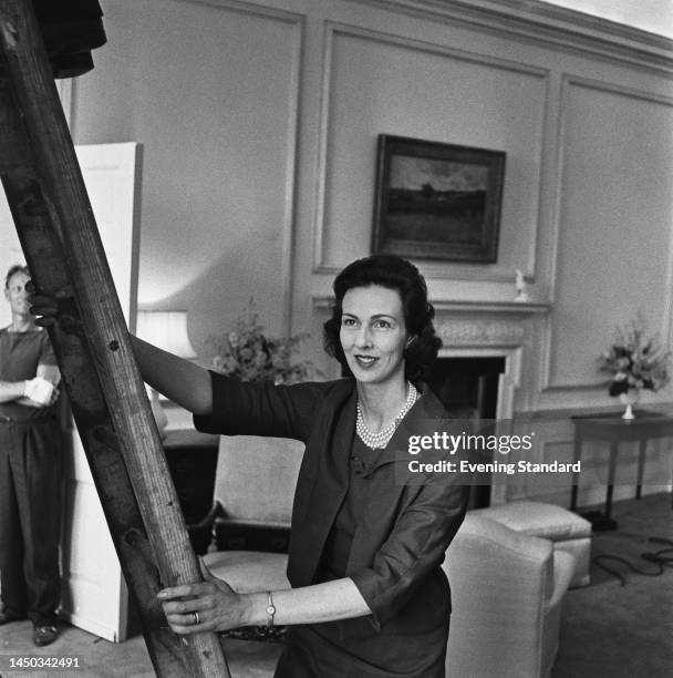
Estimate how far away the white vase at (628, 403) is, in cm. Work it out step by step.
Endpoints: (629, 389), (629, 421)
Real size: about 24.8 cm
Size in pixels = 421 - 389 = 32 px
Focal length: about 930 px
Distance from the camera = focal length * real size / size in pixels = 930 * 24.8 / 32 = 720.8 cm
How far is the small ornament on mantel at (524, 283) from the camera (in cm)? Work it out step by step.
Endpoints: (520, 269), (522, 302)
Real size: about 23.7 cm
Size in pixels = sqrt((522 - 520)^2 + (302 - 269)^2) = 33 px
Distance from the camera = focal length * real size / size in pixels = 930 * 23.7 / 33 = 667.9 cm
